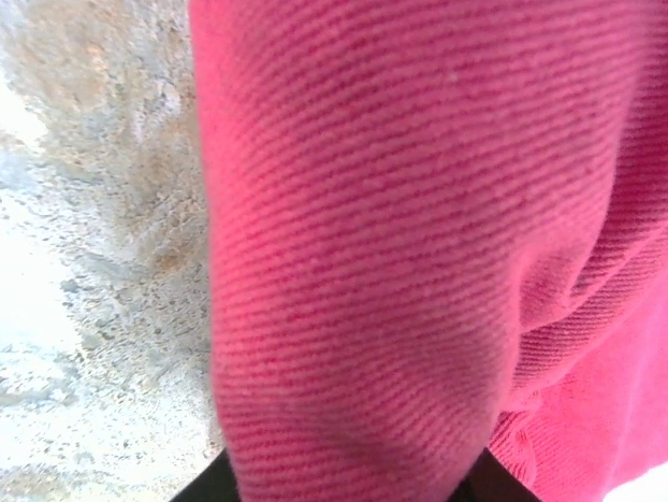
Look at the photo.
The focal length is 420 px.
> Relative to the camera, is the spot at pixel (580, 396) farther off than the pants at (369, 260)?
Yes
> How far away does the spot at pixel (158, 18) sit from the point where this was shot?
Around 6.6 cm
> What distance is the spot at pixel (54, 99) from the camera at?
Around 6.6 cm
